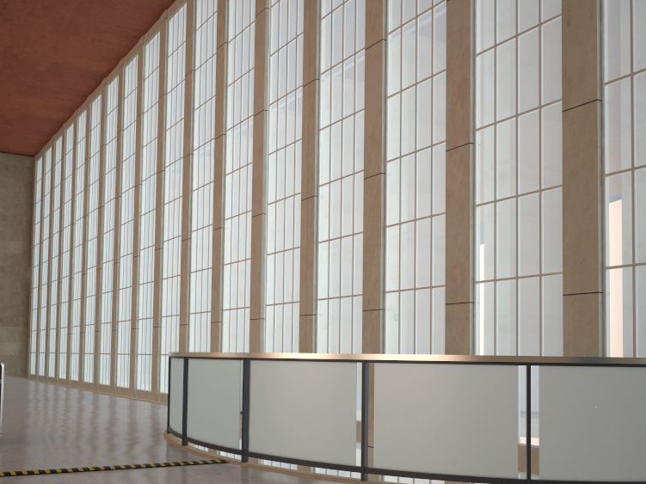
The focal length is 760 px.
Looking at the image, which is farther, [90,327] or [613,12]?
[90,327]

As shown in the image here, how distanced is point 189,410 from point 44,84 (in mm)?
36283

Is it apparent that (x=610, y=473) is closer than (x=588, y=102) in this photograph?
Yes

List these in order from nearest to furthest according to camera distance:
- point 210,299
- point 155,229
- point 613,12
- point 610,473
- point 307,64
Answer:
point 610,473 < point 613,12 < point 307,64 < point 210,299 < point 155,229

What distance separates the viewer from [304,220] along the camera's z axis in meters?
23.0

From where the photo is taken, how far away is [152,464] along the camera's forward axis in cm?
1128

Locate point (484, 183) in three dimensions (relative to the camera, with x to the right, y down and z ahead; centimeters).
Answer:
(348, -124, 1675)

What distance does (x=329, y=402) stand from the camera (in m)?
10.7

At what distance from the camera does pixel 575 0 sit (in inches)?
590

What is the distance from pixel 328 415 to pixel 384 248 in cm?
928

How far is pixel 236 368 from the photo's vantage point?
12.2 m

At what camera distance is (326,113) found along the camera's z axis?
22745 millimetres

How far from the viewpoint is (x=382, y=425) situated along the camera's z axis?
10.2 m

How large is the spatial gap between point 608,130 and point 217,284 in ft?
55.8

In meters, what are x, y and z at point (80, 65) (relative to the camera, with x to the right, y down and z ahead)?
(-13.21, -9.54, 42.05)

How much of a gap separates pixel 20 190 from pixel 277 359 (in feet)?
178

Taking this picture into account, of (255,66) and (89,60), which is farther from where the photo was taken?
(89,60)

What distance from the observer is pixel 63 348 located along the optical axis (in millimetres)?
49077

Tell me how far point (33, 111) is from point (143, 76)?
50.9ft

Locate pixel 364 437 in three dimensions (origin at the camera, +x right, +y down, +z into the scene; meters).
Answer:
(0.57, 2.68, 10.29)

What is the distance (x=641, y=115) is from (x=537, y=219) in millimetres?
2757

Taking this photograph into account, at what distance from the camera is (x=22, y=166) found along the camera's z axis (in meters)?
60.3

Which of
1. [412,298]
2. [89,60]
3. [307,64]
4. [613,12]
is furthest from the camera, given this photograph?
[89,60]
